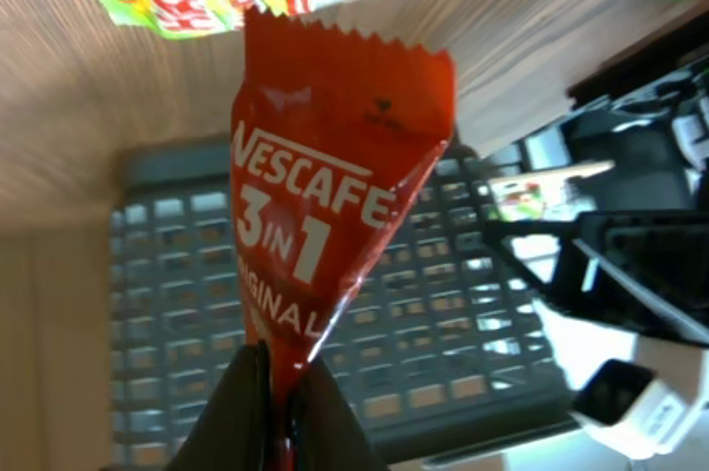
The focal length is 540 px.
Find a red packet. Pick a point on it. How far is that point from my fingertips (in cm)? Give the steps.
Where the fingertips would meet: pixel (278, 367), depth ≈ 9.5 cm
Red packet: pixel (345, 97), depth ≈ 8.0 cm
Ahead = object depth - fingertip depth = 8.0 - 9.5 = -1.5 cm
Right of the fingertips ≈ 1.0 cm
Down from the fingertips ≈ -4.5 cm
Total distance = √(ahead² + right² + down²) = √((-1.5)² + 1.0² + (-4.5)²) = 4.8 cm
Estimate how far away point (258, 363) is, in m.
0.082
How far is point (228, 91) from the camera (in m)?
0.359
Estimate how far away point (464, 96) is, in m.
0.451
